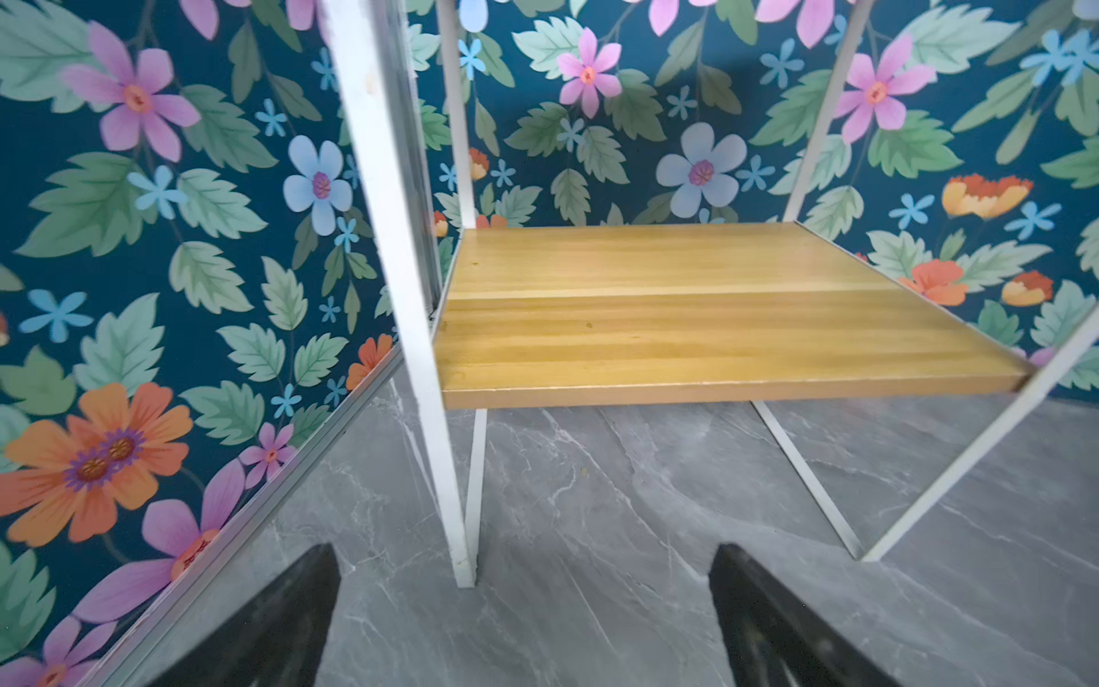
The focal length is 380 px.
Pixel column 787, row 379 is 0 mm above the shelf.
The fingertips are 20 mm off the shelf.
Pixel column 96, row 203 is 49 mm above the shelf.
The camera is 116 mm above the shelf.
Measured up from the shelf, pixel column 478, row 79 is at 94 mm.
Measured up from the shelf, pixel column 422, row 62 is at 110 mm.
